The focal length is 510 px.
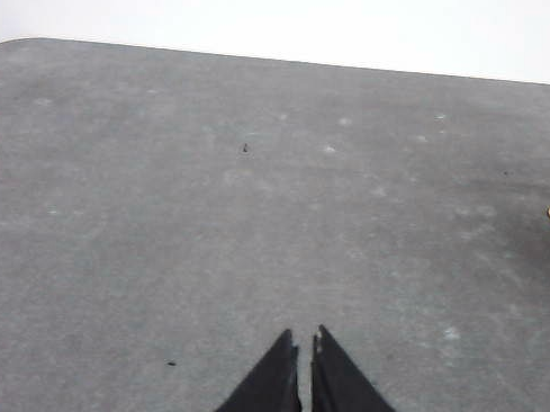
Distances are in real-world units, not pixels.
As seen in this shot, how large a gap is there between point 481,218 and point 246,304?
0.203 meters

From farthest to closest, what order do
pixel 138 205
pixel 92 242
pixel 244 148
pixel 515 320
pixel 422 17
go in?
pixel 422 17 → pixel 244 148 → pixel 138 205 → pixel 92 242 → pixel 515 320

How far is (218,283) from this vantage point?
30.6 cm

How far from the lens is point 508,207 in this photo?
39.9 centimetres

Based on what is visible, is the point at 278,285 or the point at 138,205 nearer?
the point at 278,285

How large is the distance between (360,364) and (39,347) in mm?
160

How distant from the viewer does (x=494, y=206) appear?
400 millimetres

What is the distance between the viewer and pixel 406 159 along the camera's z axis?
465 mm

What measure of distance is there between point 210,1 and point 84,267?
471mm

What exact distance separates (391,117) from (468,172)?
0.423ft

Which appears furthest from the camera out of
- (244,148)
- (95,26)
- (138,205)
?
(95,26)

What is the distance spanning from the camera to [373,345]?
0.269 metres

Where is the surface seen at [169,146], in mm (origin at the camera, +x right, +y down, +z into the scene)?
(-92, -52, 456)

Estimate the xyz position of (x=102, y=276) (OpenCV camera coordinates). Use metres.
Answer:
(-0.100, 0.041, 0.306)

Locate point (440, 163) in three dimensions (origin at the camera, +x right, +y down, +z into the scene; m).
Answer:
(0.151, -0.039, 0.460)

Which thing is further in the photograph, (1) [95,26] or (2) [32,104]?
(1) [95,26]

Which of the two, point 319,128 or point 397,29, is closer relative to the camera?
point 319,128

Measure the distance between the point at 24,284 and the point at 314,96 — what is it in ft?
1.274

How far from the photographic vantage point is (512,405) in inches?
9.44

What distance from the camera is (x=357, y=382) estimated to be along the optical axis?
9.7 cm

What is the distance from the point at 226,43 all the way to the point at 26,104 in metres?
0.280

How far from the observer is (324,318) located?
0.284 m

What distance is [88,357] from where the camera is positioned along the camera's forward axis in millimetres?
254
